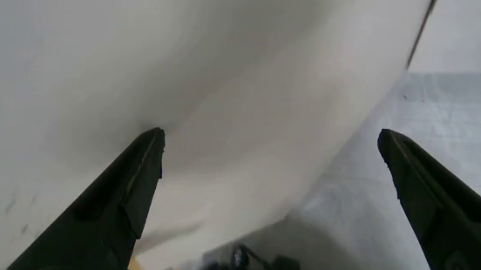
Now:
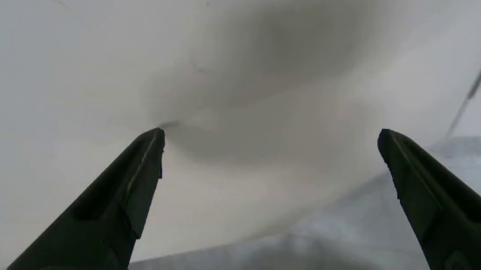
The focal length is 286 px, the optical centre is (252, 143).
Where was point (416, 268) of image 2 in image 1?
[362, 194]
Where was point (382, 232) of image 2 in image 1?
[337, 164]
